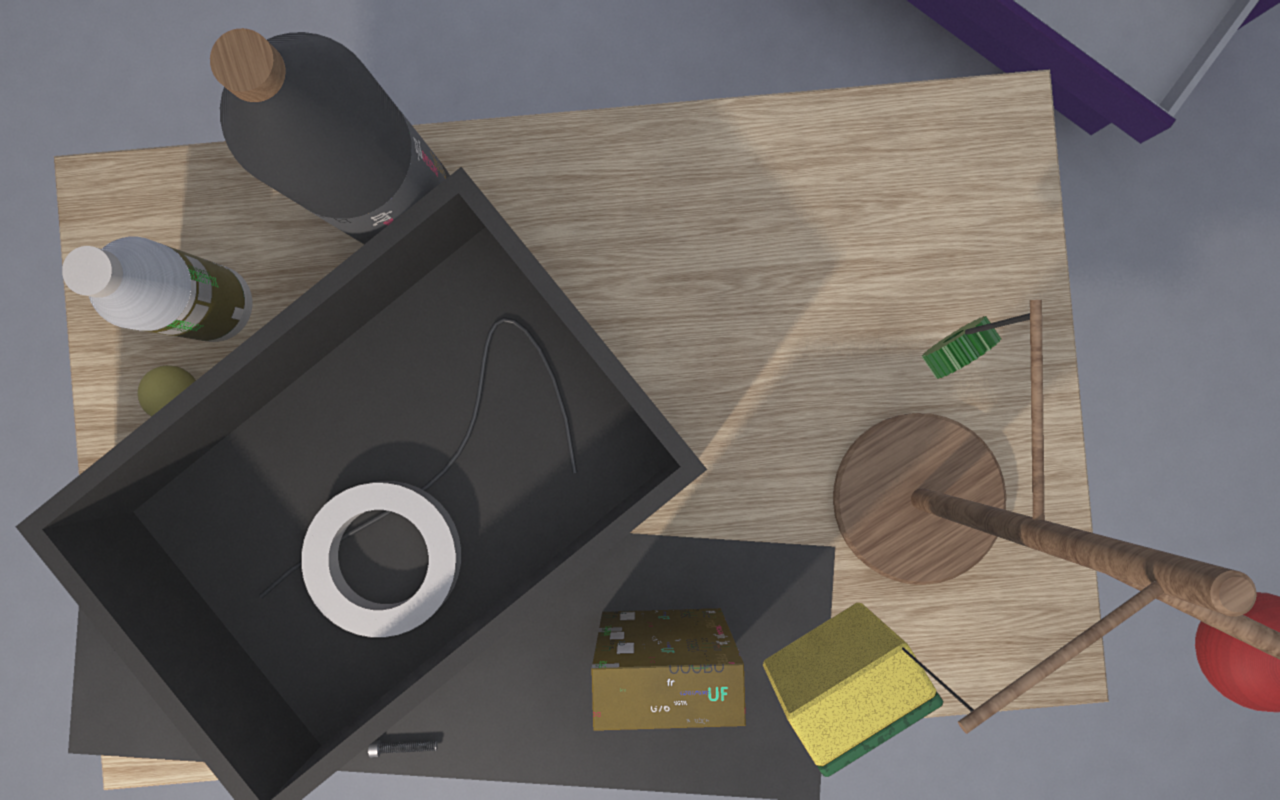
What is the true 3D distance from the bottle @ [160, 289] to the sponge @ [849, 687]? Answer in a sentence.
My estimate is 49.2 cm.
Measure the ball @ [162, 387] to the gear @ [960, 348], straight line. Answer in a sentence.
I get 57.1 cm.
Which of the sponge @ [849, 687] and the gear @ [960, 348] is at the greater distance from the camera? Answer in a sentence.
The gear is further.
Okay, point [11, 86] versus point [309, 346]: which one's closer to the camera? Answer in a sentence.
Point [309, 346] is nearer.
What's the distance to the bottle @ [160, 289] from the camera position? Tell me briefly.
63.6 cm from the camera.
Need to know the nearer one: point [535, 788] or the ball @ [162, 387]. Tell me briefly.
The ball @ [162, 387].
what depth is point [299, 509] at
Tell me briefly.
Roughly 76.5 cm.
